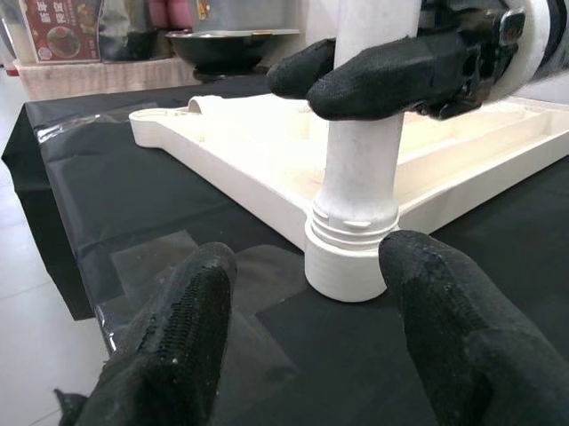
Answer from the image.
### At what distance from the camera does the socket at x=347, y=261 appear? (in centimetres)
18.9 cm

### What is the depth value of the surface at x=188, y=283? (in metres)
0.076 m

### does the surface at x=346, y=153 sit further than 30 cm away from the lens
Nope

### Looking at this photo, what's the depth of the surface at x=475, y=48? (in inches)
5.9 in

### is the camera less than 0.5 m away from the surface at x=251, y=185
Yep

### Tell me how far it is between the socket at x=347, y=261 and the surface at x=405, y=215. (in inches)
2.5 in

